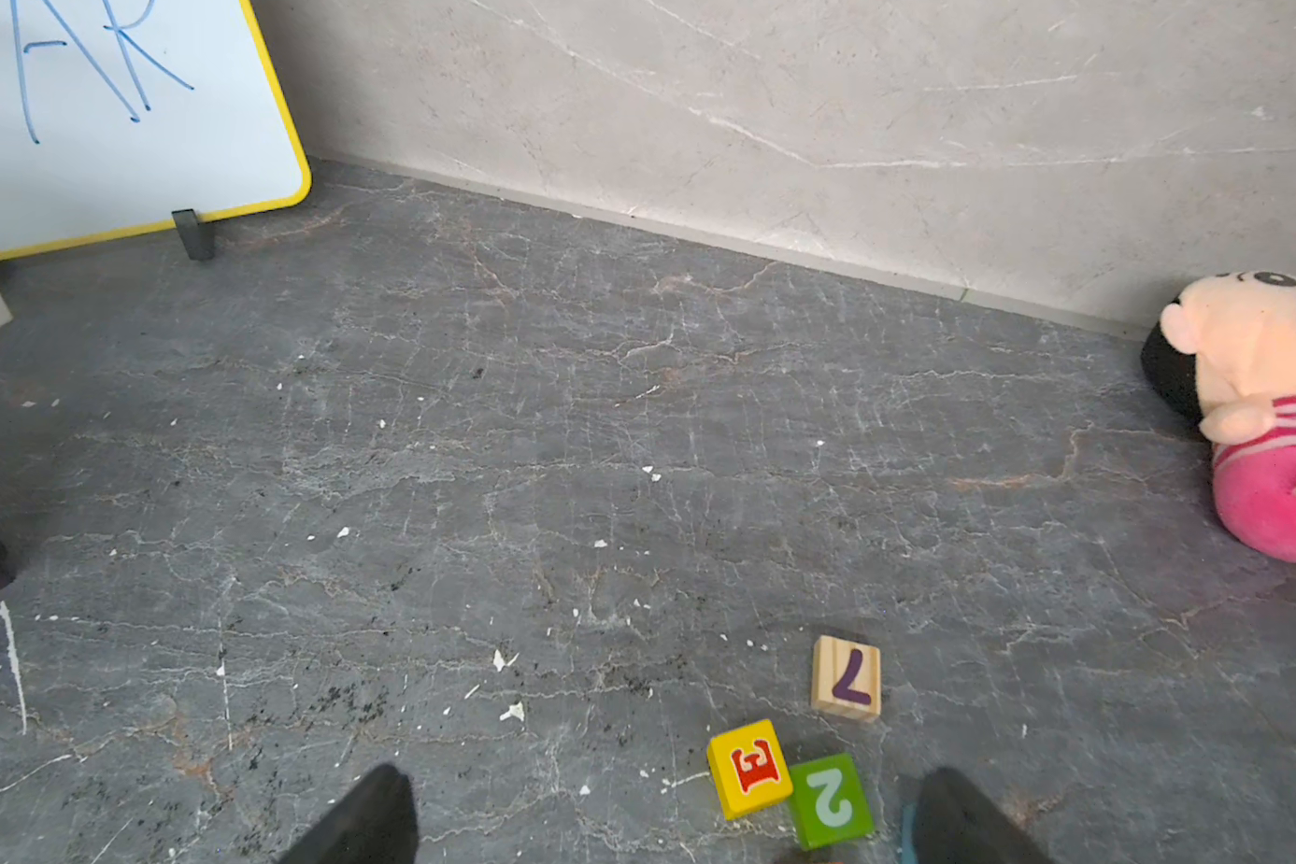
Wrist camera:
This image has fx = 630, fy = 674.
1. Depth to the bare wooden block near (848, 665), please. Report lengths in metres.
Maybe 0.304m.
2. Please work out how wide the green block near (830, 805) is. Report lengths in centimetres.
I'd put it at 3.3cm.
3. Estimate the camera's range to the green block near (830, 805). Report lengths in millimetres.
The green block near (830, 805) sits about 268mm away.
